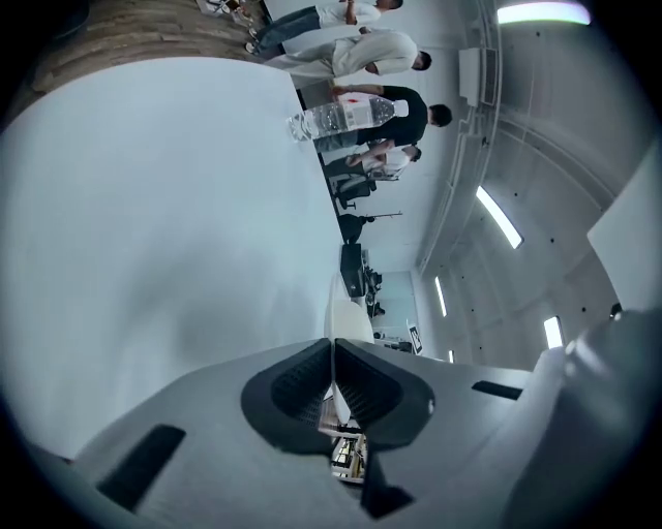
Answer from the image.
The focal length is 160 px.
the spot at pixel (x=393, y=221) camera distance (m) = 4.324
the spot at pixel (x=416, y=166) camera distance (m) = 2.891
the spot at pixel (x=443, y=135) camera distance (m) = 2.180
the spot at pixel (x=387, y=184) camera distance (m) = 3.374
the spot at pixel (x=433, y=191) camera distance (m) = 3.334
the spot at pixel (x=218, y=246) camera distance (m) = 0.114
